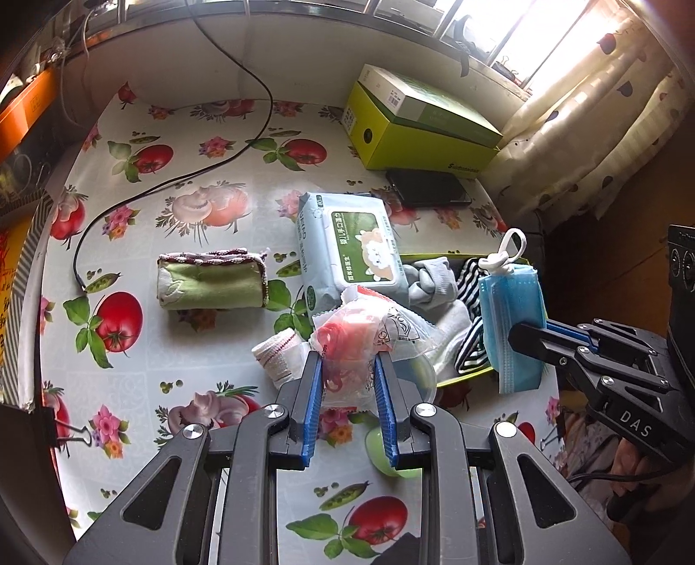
lens-to-point at [338, 373] distance (cm) = 11.8
the point at [293, 181] camera depth (cm) = 34.4
camera-nearest of the point at [415, 280] and the point at [292, 114] = point at [415, 280]
the point at [293, 181] ↔ the point at [547, 130] distance (cm) = 50.9
the point at [484, 364] distance from viewpoint (cm) = 28.9
the point at [343, 192] camera distance (cm) = 36.2
